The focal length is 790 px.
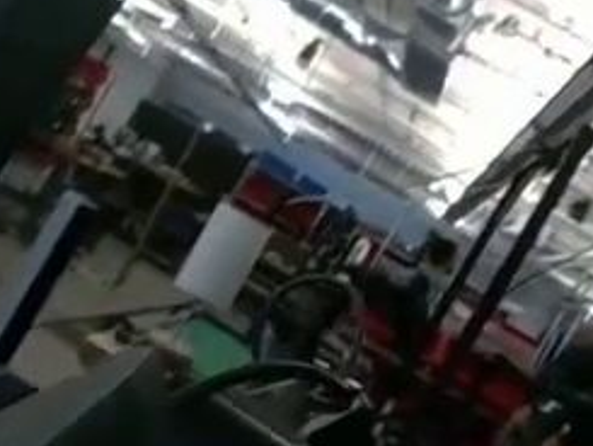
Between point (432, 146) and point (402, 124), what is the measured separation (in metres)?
0.244

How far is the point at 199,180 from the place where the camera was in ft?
17.494

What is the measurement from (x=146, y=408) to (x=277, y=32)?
5.501 meters

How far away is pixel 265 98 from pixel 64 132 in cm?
136.8

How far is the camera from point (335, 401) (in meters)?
0.470

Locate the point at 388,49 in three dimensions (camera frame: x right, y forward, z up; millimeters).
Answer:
(617, 5215, 1144)

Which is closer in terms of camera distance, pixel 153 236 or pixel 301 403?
pixel 301 403

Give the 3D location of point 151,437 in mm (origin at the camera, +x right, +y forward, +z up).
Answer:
(-19, 102, -28)

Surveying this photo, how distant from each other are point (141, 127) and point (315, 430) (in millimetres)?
5199

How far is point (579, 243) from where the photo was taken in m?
4.968

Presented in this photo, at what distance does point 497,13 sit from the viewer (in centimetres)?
419.1

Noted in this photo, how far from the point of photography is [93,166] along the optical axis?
211.80 inches

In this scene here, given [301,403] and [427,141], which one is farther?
[427,141]

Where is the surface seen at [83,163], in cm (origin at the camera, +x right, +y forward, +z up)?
(-141.6, 539.1, 39.3)

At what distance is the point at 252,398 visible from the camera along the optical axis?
37.7cm

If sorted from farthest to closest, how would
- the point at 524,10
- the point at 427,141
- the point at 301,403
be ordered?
the point at 427,141
the point at 524,10
the point at 301,403

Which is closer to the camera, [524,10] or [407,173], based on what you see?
[524,10]

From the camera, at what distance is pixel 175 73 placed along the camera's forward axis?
5.507 metres

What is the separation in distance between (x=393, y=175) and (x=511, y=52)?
1.156m

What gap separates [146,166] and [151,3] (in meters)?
1.149

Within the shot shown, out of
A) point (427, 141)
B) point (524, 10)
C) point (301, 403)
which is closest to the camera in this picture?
point (301, 403)

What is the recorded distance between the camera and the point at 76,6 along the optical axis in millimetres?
3263

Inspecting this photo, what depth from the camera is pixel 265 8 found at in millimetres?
5455
